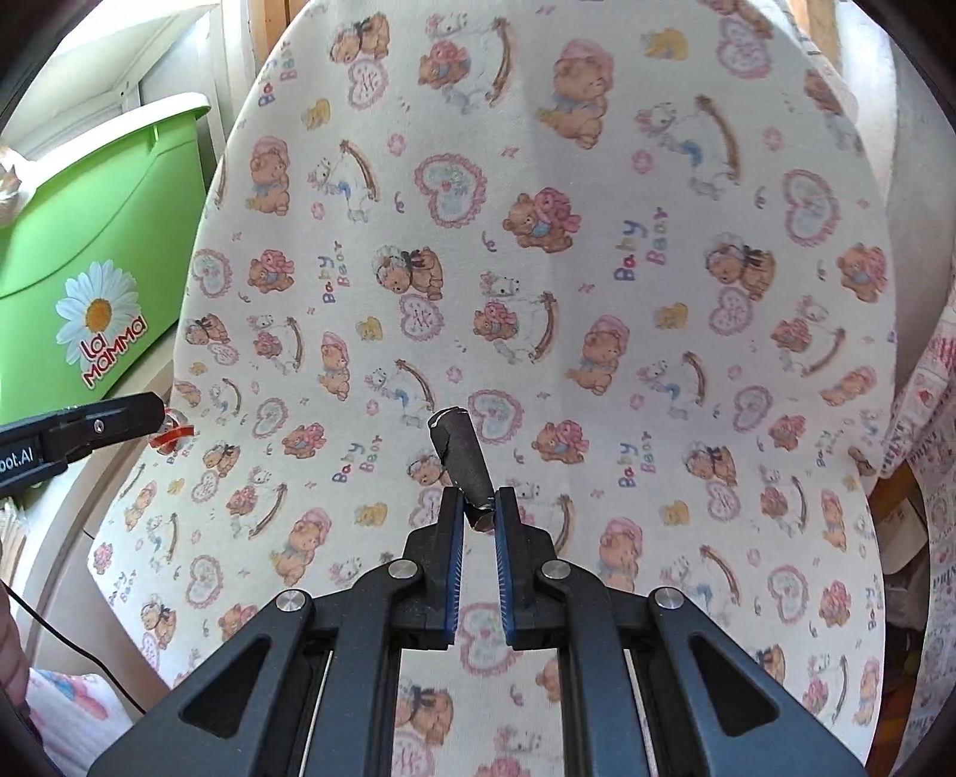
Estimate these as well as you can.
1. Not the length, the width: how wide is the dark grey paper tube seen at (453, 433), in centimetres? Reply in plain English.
The dark grey paper tube seen at (453, 433) has a width of 1.4 cm.
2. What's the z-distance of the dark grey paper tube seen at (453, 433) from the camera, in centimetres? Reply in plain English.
Seen from the camera, the dark grey paper tube seen at (453, 433) lies at a depth of 13.5 cm.
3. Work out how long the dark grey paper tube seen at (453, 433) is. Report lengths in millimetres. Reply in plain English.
The estimate for the length of the dark grey paper tube seen at (453, 433) is 47 mm.
